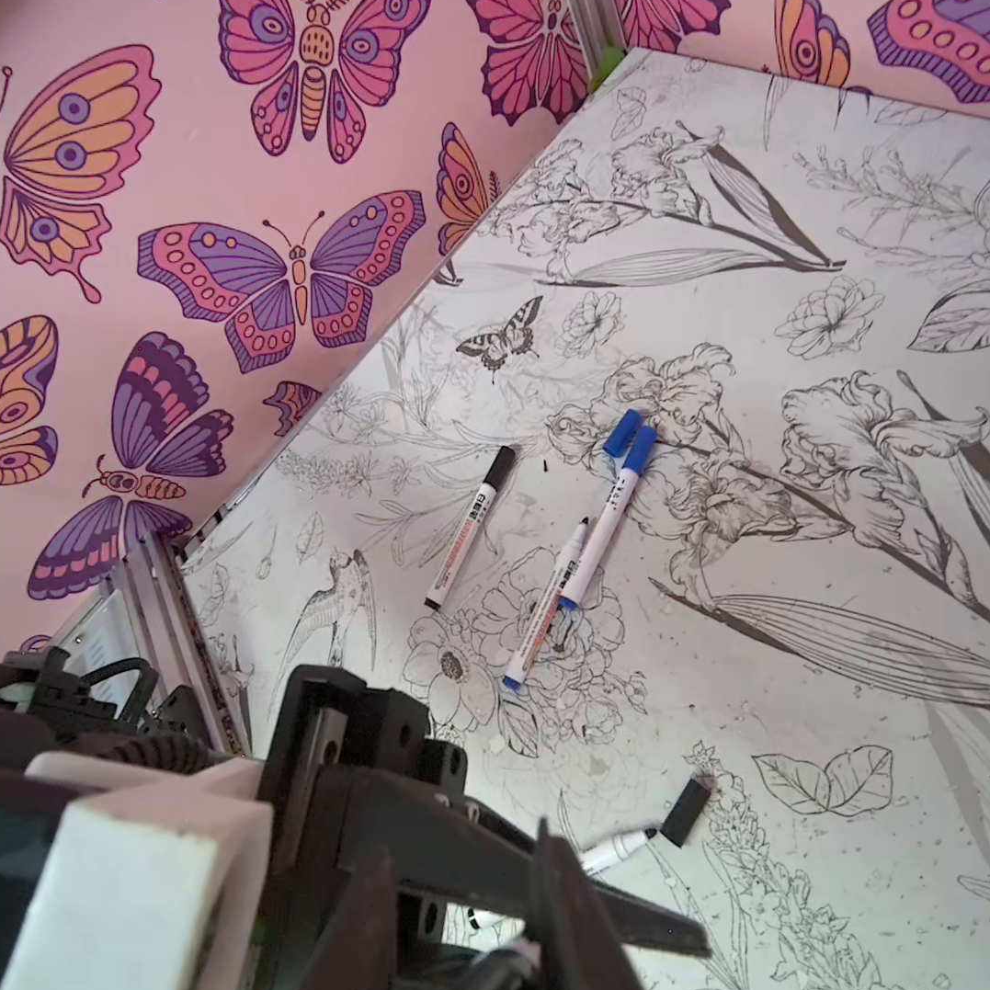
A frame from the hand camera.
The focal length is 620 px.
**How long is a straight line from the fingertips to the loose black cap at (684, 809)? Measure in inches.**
about 11.9 in

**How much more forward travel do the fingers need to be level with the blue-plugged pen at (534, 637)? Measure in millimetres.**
about 291 mm

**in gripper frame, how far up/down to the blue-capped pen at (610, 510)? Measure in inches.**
down by 4.0 in

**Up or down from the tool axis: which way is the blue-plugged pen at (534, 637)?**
down

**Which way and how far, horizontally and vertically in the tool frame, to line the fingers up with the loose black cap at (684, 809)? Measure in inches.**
right by 5.1 in, down by 8.0 in

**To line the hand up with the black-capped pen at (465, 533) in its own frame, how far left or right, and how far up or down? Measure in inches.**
right by 0.4 in, down by 5.6 in

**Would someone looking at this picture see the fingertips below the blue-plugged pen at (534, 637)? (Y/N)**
Y

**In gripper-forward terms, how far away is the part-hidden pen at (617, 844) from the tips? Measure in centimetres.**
about 17.9 cm

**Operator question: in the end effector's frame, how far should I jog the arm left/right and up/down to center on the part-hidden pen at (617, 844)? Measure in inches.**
right by 3.7 in, down by 8.9 in

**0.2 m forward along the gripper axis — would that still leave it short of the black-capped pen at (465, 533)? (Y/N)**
Y

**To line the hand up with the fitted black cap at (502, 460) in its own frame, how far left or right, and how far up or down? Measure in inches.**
right by 1.6 in, down by 3.8 in

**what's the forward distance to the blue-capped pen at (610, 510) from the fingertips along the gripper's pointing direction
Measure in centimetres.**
about 33.4 cm

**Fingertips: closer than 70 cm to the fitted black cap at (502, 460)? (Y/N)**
Y

